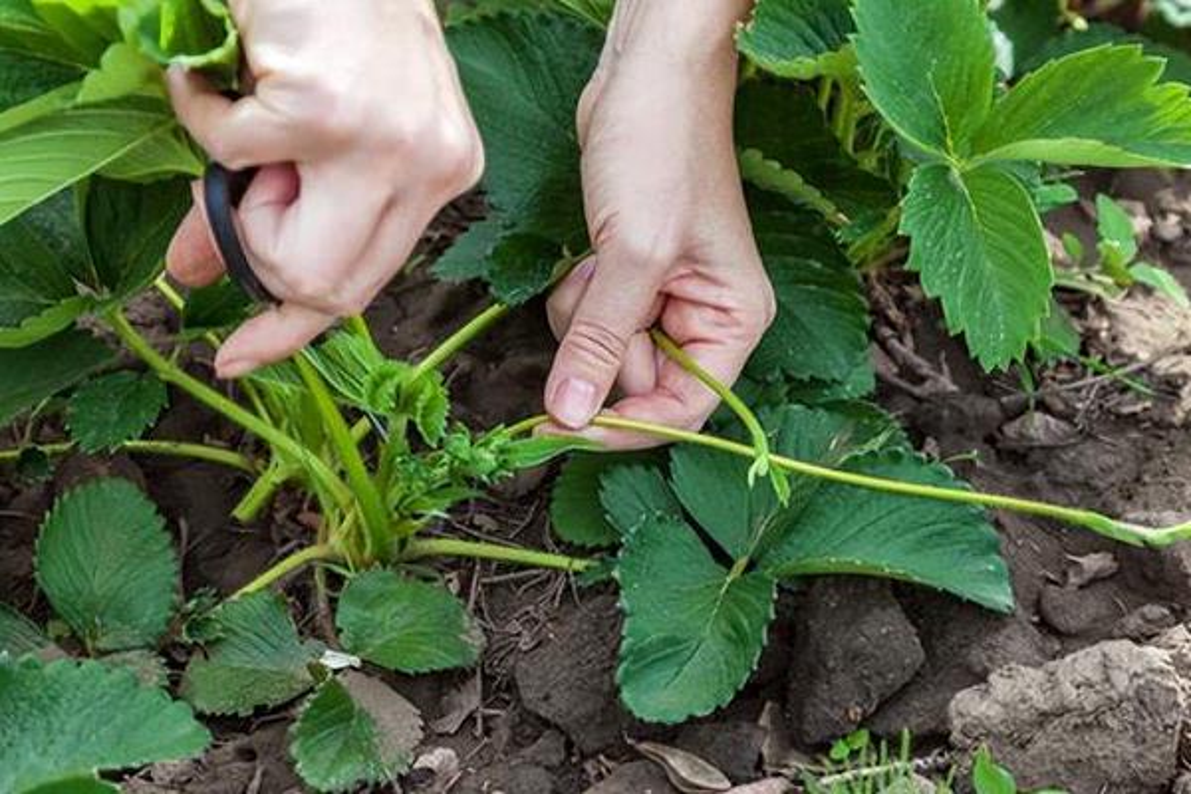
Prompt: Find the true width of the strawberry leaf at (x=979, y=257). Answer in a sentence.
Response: I'd say 47 mm.

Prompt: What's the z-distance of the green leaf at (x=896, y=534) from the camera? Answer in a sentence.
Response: The camera is 1013 mm from the green leaf at (x=896, y=534).

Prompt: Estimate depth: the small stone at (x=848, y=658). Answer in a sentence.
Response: I'd estimate 1008 mm.

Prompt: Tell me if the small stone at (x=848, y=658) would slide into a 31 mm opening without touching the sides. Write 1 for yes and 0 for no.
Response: 0

